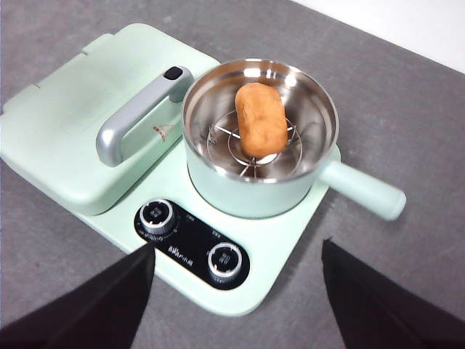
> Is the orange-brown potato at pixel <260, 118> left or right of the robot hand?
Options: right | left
right
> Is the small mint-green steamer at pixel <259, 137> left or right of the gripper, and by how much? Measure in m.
0.020 m right.
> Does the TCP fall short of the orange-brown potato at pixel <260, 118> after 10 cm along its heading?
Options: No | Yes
Yes
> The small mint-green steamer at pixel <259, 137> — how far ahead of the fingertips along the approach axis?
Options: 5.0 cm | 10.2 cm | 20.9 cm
20.9 cm
